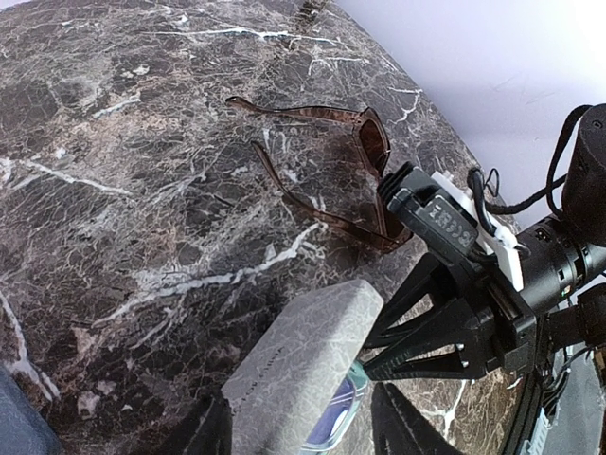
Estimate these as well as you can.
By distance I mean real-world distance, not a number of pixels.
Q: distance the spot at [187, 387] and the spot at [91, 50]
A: 28.4cm.
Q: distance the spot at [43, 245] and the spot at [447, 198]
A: 22.0cm.
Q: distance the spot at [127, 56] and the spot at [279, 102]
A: 15.5cm.
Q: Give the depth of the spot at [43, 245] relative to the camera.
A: 15.3cm.
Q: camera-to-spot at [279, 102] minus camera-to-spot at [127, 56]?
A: 6.7cm.
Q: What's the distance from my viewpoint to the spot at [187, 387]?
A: 16.5cm.
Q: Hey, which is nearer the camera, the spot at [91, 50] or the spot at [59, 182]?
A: The spot at [59, 182].
